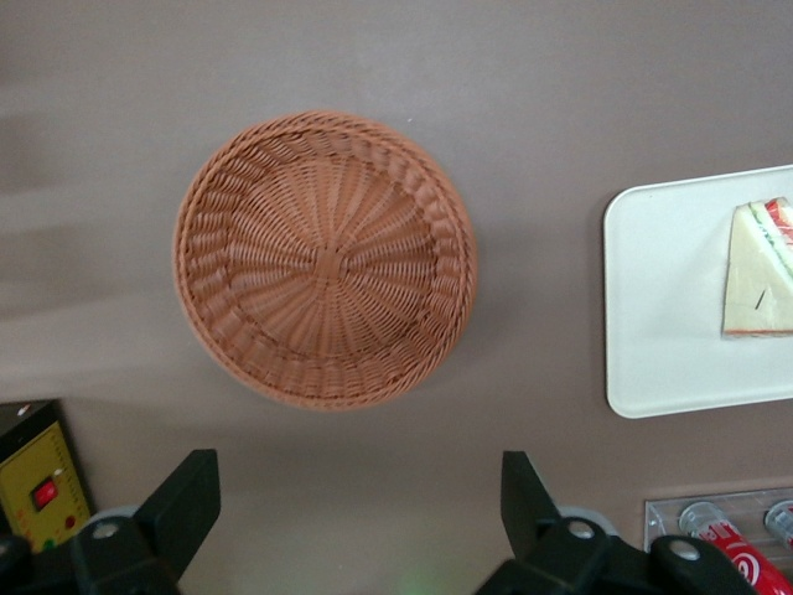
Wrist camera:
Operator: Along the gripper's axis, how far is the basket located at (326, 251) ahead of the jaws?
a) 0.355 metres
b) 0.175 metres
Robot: a
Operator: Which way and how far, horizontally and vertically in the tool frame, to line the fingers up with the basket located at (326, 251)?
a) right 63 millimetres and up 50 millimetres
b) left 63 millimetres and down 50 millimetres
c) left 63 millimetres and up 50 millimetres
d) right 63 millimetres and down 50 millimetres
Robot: c
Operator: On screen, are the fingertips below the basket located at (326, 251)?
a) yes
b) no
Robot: a
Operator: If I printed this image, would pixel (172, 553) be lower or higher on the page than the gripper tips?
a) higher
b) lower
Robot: b
